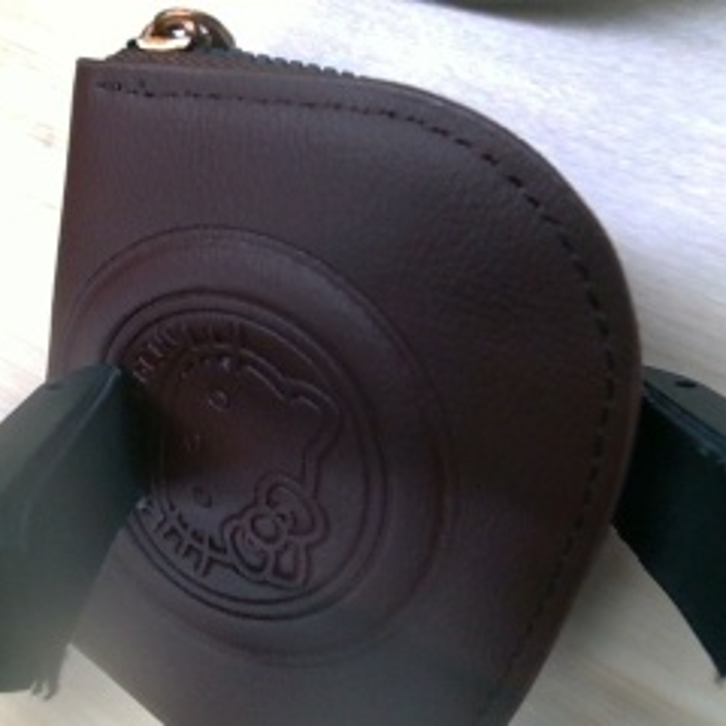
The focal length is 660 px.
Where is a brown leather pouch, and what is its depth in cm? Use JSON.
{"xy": [340, 273], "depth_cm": 7.0}
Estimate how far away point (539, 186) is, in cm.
6.1
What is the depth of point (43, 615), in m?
0.069
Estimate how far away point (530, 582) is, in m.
0.069
